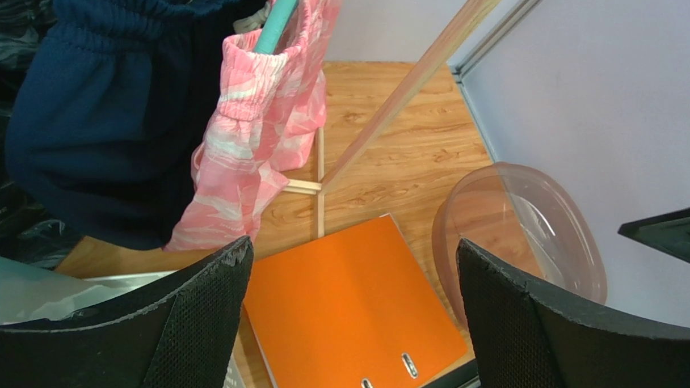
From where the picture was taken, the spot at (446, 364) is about 0.60 metres away.
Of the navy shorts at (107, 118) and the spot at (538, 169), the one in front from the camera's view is the navy shorts at (107, 118).
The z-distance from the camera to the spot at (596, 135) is 0.78 metres.
